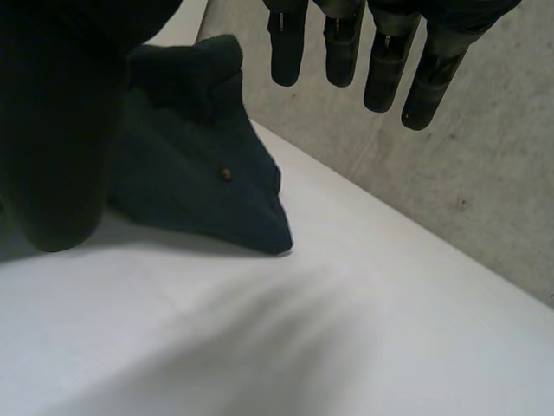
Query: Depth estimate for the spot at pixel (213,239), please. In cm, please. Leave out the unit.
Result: 30.1
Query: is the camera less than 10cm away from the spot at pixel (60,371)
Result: No.
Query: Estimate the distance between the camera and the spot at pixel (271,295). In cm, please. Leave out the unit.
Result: 27.1
